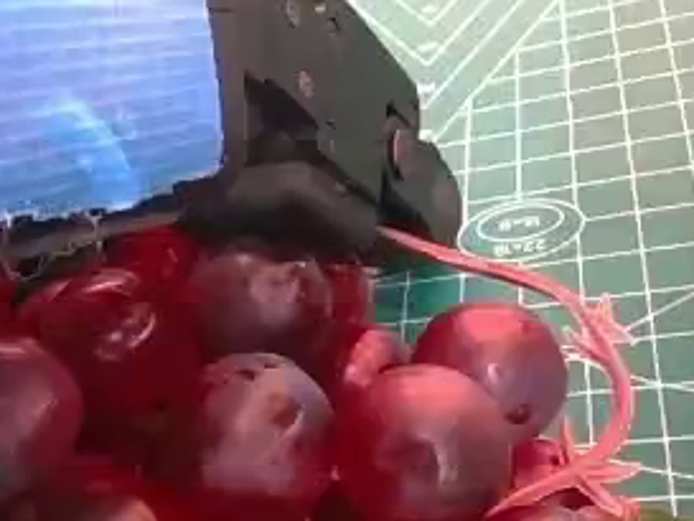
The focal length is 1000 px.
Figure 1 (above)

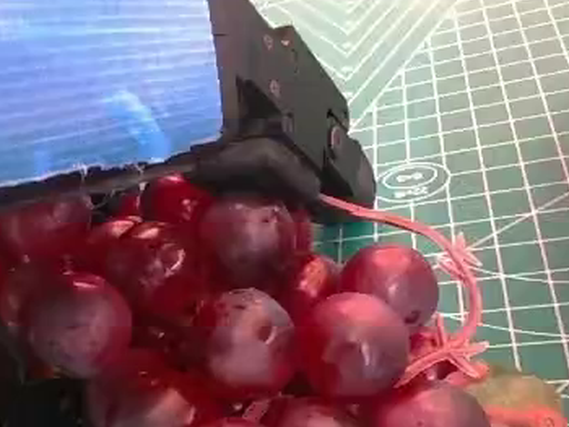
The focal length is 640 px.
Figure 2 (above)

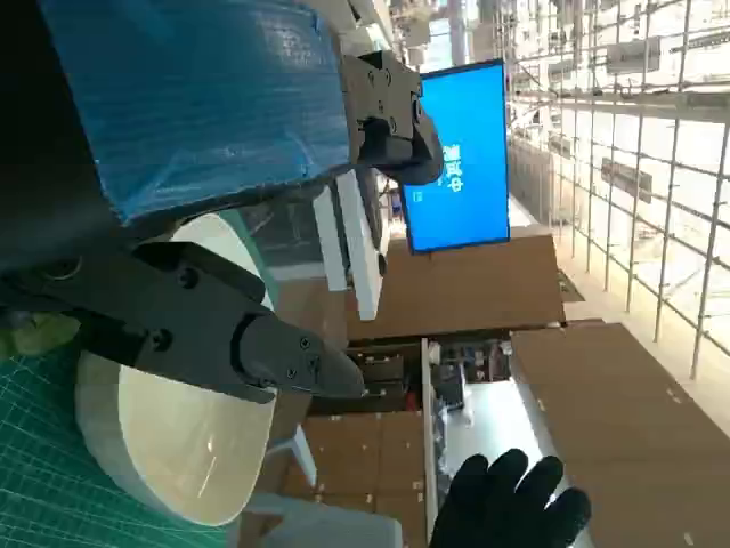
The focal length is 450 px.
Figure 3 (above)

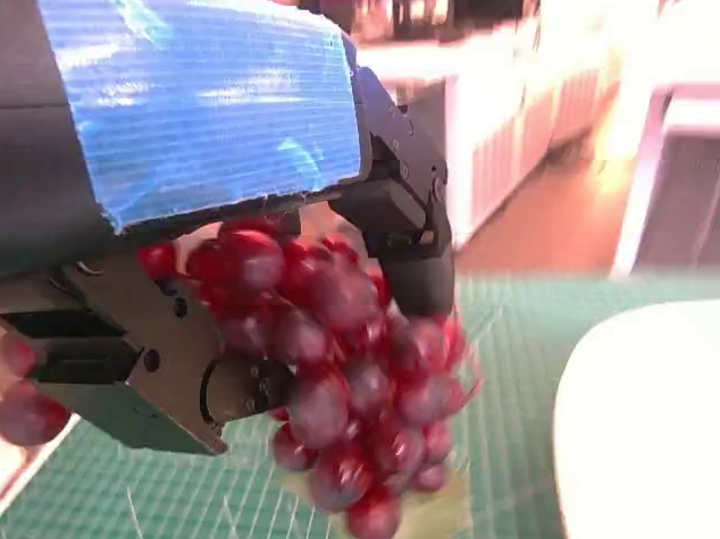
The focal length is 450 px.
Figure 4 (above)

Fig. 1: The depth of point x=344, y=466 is 0.098 m.
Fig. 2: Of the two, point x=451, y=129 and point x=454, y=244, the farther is point x=451, y=129.
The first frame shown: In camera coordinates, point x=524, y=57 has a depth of 0.231 m.
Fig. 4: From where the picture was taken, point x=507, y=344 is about 0.320 m away.
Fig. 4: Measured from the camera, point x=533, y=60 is 1.834 m away.
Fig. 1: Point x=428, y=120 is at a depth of 0.221 m.
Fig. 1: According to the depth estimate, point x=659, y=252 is 0.171 m from the camera.
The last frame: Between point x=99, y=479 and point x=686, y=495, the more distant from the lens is point x=99, y=479.
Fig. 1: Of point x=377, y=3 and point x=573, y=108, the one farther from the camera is point x=377, y=3.
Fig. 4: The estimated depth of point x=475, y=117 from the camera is 1.542 m.
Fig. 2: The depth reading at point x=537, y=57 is 0.220 m.
